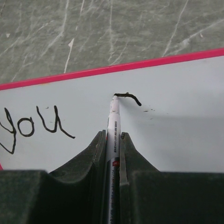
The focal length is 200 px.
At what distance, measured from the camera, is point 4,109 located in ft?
0.755

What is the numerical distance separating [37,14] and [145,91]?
0.413 metres

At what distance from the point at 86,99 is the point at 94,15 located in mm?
295

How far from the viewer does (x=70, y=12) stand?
0.457 m

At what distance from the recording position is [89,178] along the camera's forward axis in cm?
7.5

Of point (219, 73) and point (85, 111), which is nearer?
point (219, 73)

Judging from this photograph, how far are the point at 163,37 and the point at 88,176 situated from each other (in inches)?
14.24

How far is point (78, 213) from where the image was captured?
0.205 ft

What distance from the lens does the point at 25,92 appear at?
21.9cm

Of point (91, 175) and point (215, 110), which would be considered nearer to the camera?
point (91, 175)

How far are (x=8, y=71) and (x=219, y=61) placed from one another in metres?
0.447

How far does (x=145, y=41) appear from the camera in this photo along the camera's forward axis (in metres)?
0.388

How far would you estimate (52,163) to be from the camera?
0.247 m

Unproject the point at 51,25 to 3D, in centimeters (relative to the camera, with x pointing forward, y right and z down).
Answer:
(46.5, -13.8, -19.7)

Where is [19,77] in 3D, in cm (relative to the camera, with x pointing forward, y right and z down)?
(45.6, -20.4, -7.7)

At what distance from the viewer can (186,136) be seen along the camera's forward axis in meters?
0.201

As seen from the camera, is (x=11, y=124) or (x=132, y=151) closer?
(x=132, y=151)
